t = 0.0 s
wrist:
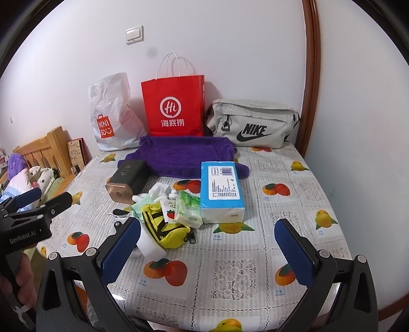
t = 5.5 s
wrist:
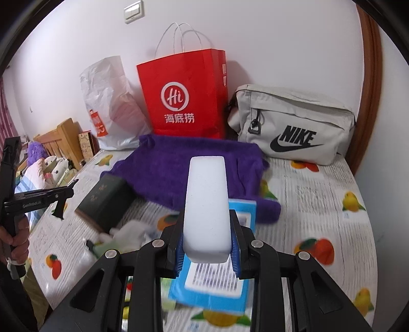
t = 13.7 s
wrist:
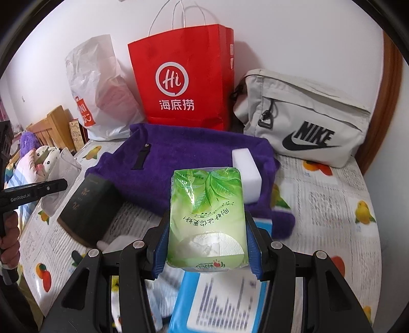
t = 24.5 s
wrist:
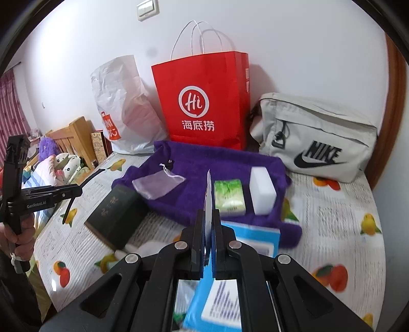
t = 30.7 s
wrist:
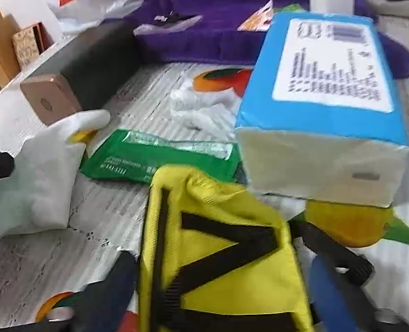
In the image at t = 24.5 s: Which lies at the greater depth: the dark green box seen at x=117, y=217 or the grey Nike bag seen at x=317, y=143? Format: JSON {"value": "grey Nike bag"}
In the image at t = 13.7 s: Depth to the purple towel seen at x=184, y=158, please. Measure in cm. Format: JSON {"value_cm": 33.7}
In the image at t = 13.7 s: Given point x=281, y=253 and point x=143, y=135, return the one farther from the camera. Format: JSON {"value": "point x=143, y=135"}
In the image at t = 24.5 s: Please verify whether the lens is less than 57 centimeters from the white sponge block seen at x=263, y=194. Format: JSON {"value": true}
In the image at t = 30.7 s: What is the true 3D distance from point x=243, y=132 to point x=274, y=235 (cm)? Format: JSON {"value_cm": 5.2}
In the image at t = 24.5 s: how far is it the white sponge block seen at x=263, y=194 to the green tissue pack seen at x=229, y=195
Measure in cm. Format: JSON {"value_cm": 7.4}
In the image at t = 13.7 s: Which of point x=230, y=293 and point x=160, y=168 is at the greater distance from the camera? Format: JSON {"value": "point x=160, y=168"}
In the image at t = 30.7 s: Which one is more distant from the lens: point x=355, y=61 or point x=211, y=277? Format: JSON {"value": "point x=355, y=61"}
